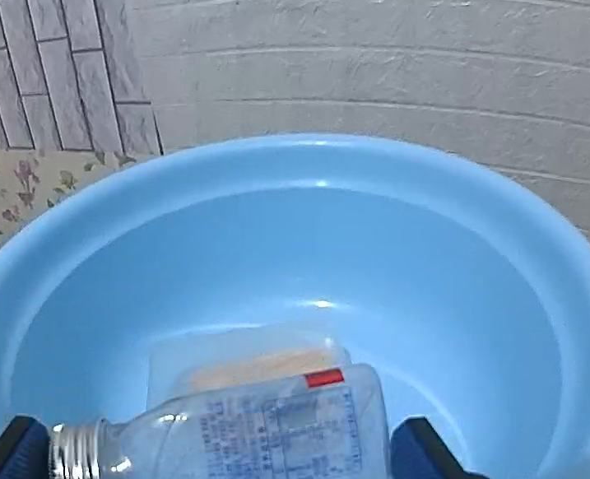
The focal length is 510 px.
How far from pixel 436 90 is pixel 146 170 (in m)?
0.465

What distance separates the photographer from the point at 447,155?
0.817ft

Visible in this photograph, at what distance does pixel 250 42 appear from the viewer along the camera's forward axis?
0.648 meters

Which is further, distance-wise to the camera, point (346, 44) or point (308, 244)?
point (346, 44)

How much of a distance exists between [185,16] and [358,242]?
1.710 ft

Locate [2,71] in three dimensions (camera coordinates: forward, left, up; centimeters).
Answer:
(78.0, 52.2, 32.4)

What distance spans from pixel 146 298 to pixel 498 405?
0.184 metres

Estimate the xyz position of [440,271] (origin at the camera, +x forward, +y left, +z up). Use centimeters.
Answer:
(24.5, -7.3, -1.5)

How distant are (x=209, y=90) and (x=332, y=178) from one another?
48.9 cm

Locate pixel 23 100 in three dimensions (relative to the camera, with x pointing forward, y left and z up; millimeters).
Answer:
(809, 488, 267)

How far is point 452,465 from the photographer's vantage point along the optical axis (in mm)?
91

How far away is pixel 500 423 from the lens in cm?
18.8

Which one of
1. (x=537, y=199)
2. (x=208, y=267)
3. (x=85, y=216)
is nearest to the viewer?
(x=537, y=199)

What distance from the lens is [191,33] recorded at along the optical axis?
2.166ft

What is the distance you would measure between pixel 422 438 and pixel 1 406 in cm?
14.0

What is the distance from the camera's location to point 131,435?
0.106m

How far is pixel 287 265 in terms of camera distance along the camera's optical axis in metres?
0.284

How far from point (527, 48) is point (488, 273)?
453 millimetres

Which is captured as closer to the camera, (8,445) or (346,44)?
(8,445)

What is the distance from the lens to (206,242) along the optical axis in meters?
0.277

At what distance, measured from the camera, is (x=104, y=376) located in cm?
22.8

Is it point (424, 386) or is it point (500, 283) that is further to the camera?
point (424, 386)

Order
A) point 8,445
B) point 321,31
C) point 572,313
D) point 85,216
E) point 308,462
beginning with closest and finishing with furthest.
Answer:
point 8,445 → point 308,462 → point 572,313 → point 85,216 → point 321,31
